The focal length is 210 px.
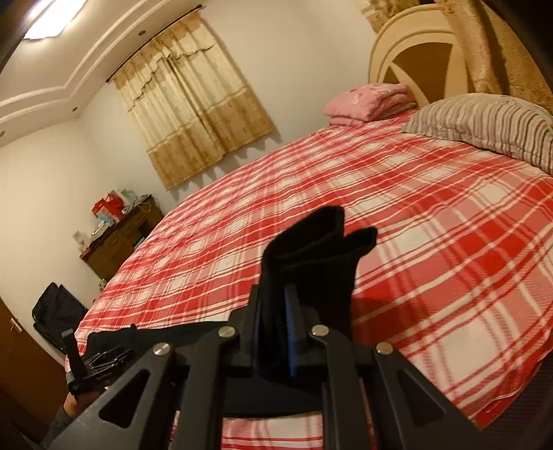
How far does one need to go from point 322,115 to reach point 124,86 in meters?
2.504

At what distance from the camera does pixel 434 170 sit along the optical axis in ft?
1.090

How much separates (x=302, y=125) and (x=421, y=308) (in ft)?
7.536

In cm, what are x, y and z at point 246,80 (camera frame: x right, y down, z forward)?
(-24.6, -165.5, 181.7)

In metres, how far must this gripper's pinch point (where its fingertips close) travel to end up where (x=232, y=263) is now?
0.334

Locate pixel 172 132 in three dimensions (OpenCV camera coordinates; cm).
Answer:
(-113.6, -120.3, 208.2)

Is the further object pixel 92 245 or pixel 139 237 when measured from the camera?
pixel 139 237

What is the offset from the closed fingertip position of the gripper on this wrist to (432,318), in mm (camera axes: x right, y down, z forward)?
(140, 36, 4)

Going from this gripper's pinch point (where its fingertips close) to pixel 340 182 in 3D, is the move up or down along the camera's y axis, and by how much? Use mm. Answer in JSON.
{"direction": "up", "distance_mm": 173}

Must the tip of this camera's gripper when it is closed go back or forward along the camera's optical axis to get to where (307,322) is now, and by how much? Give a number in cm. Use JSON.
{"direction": "back", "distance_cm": 4.6}

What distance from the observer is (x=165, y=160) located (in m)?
2.258

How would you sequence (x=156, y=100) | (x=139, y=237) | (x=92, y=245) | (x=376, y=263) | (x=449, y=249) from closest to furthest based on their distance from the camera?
(x=449, y=249) → (x=376, y=263) → (x=92, y=245) → (x=156, y=100) → (x=139, y=237)

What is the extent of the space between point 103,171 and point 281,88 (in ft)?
8.781

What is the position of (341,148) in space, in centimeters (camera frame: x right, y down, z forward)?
(27.9, -33.7, 74.1)

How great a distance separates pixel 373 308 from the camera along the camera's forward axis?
18.3cm

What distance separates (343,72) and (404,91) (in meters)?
1.289

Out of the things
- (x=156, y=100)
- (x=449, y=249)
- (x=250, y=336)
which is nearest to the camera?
(x=250, y=336)

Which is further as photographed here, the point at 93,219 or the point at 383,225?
the point at 93,219

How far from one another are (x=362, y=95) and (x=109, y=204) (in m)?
2.820

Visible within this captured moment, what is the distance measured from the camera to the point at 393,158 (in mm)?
480

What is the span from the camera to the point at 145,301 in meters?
0.508

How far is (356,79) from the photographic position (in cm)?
166.9

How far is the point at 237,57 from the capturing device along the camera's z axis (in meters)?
1.671

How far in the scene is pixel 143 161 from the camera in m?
2.309

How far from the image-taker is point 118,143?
2168mm

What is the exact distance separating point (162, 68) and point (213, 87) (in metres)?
0.750

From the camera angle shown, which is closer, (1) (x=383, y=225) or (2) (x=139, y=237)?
(1) (x=383, y=225)
